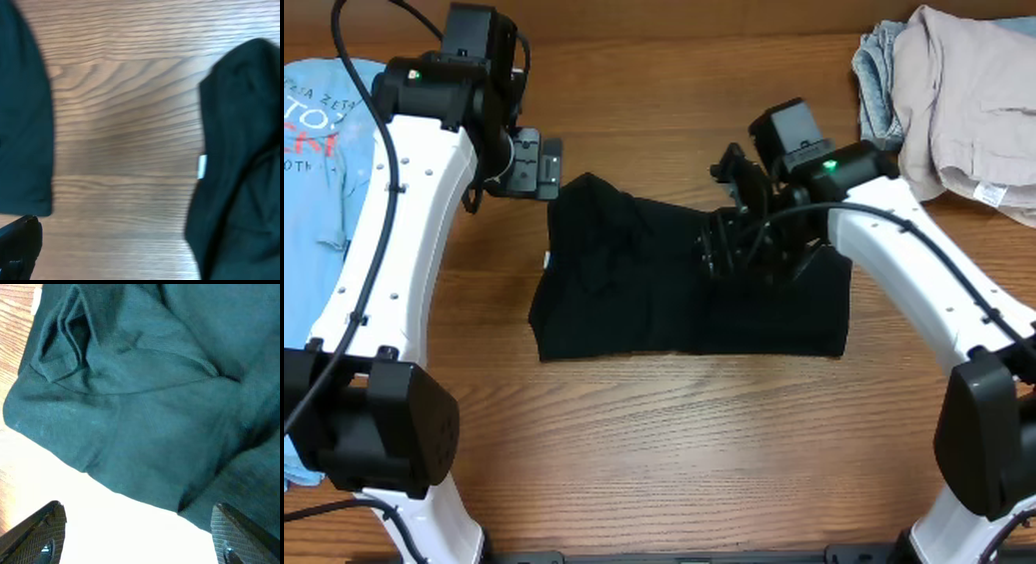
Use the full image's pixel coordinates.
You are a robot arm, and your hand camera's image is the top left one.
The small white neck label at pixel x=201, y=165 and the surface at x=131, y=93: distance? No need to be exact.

107 millimeters

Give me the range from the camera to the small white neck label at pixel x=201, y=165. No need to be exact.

268 millimeters

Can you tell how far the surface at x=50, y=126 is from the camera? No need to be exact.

290 millimeters

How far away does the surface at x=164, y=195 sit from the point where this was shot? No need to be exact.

283 millimeters

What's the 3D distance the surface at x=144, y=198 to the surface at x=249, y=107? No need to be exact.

151 millimeters

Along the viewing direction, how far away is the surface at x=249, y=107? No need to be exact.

246 millimeters

